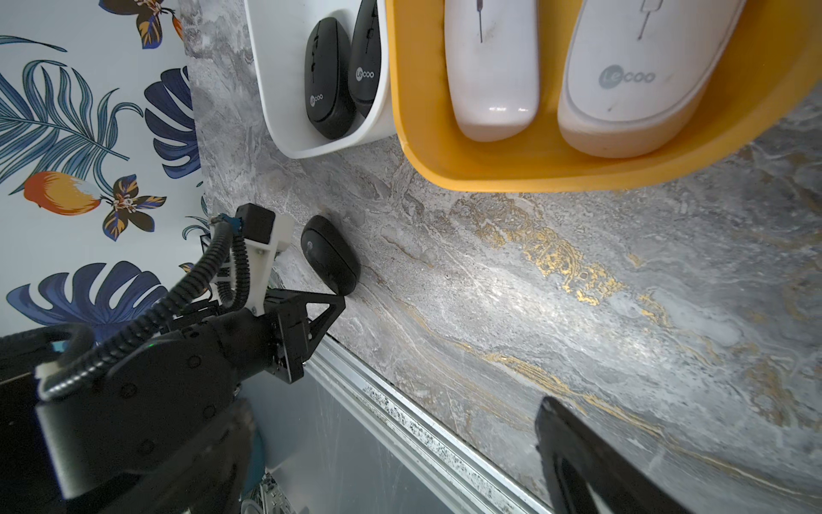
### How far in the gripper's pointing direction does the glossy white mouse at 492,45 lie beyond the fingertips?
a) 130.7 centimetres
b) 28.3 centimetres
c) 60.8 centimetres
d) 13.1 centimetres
d

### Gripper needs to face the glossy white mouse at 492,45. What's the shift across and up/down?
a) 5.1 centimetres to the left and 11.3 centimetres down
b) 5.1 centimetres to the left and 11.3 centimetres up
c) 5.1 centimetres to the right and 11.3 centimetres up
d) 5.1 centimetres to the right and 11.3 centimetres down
c

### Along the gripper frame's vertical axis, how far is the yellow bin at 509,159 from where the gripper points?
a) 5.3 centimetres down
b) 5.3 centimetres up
b

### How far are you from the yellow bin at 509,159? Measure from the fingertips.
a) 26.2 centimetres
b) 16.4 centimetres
b

